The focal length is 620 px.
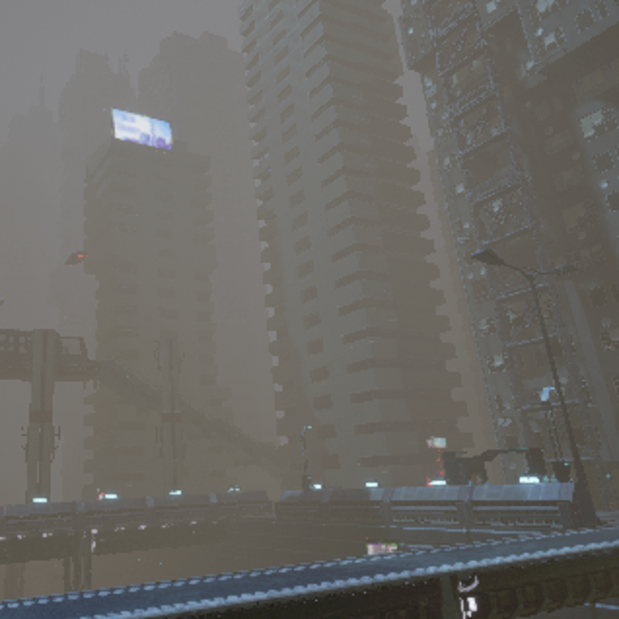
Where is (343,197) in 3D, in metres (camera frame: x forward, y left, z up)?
(69.42, -3.22, 12.63)

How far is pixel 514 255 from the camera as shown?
51487mm

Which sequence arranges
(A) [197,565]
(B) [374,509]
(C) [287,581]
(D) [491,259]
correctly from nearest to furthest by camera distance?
1. (C) [287,581]
2. (D) [491,259]
3. (B) [374,509]
4. (A) [197,565]

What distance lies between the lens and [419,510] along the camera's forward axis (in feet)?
134

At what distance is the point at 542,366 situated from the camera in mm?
52466

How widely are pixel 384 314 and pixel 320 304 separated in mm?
7616

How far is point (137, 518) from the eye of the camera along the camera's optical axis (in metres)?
50.2

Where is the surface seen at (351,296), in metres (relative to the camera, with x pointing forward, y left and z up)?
(66.73, -3.71, 1.70)

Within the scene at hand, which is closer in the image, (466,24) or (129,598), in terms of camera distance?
(129,598)

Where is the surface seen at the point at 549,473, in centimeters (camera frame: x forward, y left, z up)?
(5106, -1661, -1143)

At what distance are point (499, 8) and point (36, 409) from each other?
53.6 metres

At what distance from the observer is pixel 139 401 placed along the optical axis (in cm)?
6923

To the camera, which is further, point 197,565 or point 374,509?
point 197,565

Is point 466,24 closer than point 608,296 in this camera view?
No

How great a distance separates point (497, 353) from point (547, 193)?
1290 centimetres

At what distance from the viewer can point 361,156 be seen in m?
71.1

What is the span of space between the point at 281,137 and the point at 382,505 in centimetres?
5044

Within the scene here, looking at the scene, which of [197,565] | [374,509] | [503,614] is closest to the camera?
[503,614]

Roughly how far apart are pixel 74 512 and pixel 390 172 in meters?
49.2

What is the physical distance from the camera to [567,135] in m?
50.0

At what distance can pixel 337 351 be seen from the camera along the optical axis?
6787 centimetres

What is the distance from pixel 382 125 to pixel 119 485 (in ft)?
174

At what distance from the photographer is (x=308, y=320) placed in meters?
72.9
